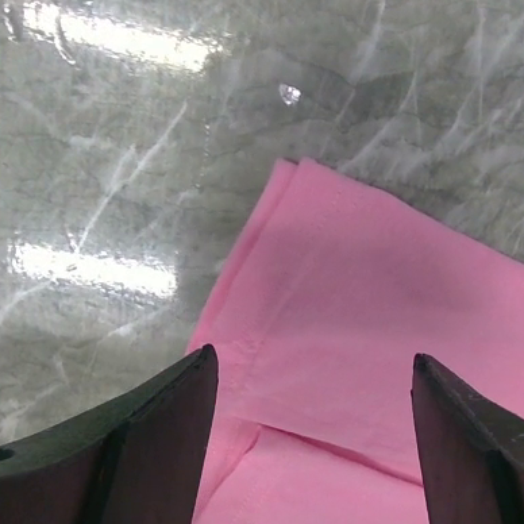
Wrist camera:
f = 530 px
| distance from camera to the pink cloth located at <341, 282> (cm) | 20.1 |
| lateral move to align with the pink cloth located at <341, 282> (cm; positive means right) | 0.8 |
